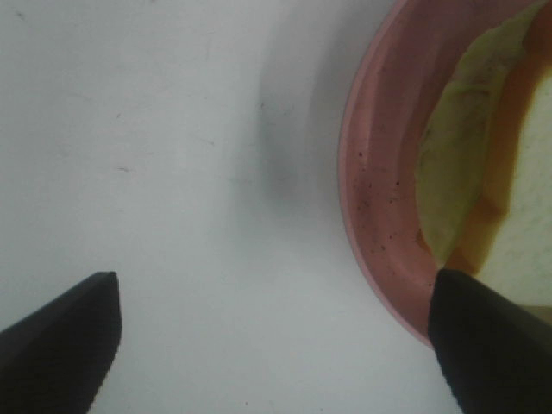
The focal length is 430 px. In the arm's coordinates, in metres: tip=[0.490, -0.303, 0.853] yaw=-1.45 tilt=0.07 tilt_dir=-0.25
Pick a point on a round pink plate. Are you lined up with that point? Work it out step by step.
Round pink plate: at (379, 190)
Where the gripper would land: (266, 194)
Error right in the picture ~ 0.055 m
Error up in the picture ~ 0.004 m
Picture right, in the arm's axes = (cos(yaw), sin(yaw)) = (cos(-1.45), sin(-1.45)) = (0.121, -0.993)
Picture up, in the arm's axes = (-sin(yaw), cos(yaw)) = (0.993, 0.121)
Move = error right * picture right + error up * picture up = 0.055 * (0.121, -0.993) + 0.004 * (0.993, 0.121) = (0.011, -0.054) m
Goal = tip + move = (0.490, -0.303) + (0.011, -0.054) = (0.501, -0.357) m
Length of the move = sqrt(0.011**2 + (-0.054)**2) = 0.055 m
Lined up (within 0.02 m)? 0.055 >= 0.02, so no
